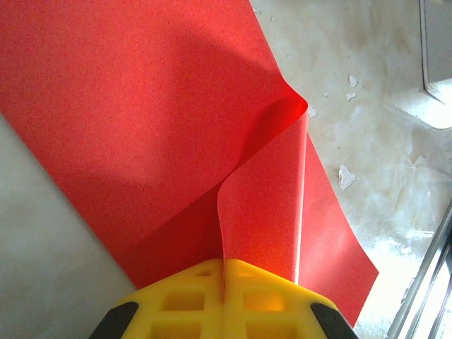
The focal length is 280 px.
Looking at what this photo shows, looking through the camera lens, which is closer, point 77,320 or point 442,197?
point 77,320

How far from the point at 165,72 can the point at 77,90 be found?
28 mm

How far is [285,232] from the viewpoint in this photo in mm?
111

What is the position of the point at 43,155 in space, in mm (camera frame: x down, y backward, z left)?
(-4, -69, 44)

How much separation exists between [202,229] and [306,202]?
57mm

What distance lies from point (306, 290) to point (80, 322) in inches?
2.32

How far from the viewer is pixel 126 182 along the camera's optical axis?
80mm

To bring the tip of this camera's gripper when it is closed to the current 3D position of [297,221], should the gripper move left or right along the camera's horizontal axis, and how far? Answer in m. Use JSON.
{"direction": "right", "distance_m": 0.030}

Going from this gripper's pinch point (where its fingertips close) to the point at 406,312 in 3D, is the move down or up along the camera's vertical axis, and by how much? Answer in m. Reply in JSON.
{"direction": "down", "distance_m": 0.061}

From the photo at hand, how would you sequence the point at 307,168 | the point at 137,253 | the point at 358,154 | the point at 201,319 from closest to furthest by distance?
the point at 201,319, the point at 137,253, the point at 307,168, the point at 358,154

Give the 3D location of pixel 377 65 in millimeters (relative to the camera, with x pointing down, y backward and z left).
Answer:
(-70, -181, -103)

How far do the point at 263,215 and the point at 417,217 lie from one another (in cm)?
16.4

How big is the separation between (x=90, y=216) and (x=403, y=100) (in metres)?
0.223

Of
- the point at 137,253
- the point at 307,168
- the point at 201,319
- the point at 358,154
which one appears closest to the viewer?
the point at 201,319

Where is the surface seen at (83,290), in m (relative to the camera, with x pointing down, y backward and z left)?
(0.031, -0.072, 0.036)

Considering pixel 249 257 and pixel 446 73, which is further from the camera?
pixel 446 73

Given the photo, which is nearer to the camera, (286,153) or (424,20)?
(286,153)

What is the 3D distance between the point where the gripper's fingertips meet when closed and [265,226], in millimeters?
24

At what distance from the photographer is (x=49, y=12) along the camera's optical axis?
0.071 meters

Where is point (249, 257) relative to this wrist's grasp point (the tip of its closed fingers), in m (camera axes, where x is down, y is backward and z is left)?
(-0.003, -0.008, -0.010)

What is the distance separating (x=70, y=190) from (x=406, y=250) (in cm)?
21.1

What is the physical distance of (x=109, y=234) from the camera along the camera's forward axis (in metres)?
0.077

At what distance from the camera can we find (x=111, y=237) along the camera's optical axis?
0.077m

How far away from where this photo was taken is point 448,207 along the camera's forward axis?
24.7cm

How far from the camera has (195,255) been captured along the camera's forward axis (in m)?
0.092

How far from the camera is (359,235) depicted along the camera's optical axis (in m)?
0.155

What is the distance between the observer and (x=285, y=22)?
5.02 inches
